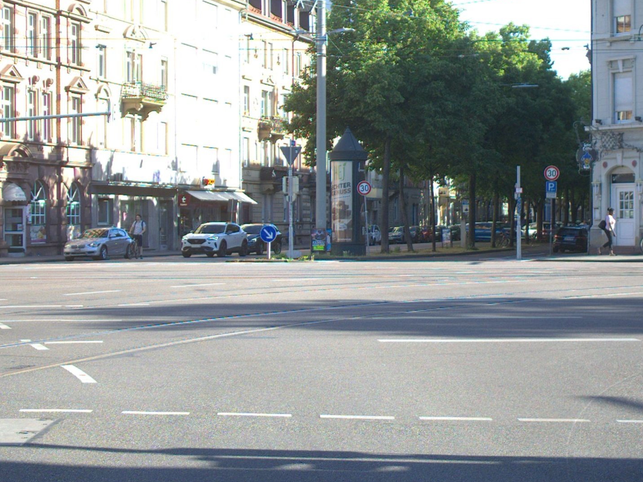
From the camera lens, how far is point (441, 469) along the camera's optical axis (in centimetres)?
894

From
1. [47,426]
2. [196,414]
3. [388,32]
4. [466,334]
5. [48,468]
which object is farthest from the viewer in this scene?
[388,32]

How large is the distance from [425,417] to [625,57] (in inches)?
1954

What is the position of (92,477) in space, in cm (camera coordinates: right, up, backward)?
(-125, -129, -846)

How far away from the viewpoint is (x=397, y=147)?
74.5m

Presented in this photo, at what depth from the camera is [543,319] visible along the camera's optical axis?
20.0 meters

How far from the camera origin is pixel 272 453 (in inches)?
368

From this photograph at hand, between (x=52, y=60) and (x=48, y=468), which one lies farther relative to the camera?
(x=52, y=60)

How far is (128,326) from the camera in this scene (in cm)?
1882

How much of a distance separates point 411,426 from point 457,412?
2.73ft

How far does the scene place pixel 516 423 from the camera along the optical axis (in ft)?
35.7

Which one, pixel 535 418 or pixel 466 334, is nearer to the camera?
pixel 535 418

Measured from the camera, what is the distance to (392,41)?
70.2 metres

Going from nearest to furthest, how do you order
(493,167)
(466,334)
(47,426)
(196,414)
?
1. (47,426)
2. (196,414)
3. (466,334)
4. (493,167)

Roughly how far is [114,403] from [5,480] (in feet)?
10.4

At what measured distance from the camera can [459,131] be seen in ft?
227

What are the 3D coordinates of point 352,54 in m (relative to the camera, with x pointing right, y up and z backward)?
(1.41, 8.29, -68.91)

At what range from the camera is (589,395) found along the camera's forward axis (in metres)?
12.4

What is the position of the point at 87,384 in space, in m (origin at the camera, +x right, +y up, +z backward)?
(-1.91, -1.17, -12.59)

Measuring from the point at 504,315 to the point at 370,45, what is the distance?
155ft

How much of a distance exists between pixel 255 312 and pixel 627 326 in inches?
202

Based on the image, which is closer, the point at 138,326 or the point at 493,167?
the point at 138,326

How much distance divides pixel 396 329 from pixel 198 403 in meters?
7.26
